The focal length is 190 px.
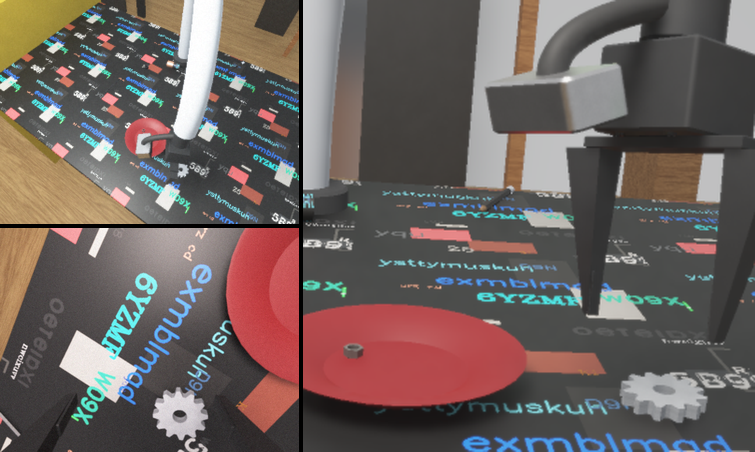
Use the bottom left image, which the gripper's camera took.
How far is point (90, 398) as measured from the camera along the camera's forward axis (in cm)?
18.3

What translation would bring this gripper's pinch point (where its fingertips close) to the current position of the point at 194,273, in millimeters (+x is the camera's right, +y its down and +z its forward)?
(37, -85, 36)

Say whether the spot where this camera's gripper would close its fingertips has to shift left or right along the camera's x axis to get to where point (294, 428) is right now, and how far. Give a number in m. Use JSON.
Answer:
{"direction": "right", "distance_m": 0.123}

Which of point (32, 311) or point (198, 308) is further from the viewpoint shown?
point (32, 311)

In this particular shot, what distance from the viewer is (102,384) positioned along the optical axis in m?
0.18

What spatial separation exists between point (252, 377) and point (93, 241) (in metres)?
0.17

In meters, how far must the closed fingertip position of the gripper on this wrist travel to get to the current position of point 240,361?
0.09

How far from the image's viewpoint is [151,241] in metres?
0.14

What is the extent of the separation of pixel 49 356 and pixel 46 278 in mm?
73

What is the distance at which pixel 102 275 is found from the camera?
0.507ft

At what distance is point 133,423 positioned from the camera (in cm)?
18.1

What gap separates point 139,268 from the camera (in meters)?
0.15

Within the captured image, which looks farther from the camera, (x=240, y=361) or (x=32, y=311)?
(x=32, y=311)

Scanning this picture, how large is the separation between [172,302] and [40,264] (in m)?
0.12

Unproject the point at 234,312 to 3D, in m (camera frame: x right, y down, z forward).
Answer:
(0.060, -0.019, 0.129)

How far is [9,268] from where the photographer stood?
1064mm

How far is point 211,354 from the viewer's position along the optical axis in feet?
0.50

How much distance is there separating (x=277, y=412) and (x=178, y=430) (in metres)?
0.08

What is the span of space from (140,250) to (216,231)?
0.188 ft

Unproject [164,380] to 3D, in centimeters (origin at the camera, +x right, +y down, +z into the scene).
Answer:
(1.4, 3.6, 16.6)

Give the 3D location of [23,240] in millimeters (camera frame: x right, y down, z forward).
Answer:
(-690, -544, 1015)

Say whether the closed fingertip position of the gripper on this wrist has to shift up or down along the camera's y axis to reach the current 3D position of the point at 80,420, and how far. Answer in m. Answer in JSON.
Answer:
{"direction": "down", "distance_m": 0.049}

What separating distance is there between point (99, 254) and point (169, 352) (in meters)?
0.10

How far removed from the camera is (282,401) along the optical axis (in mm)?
152
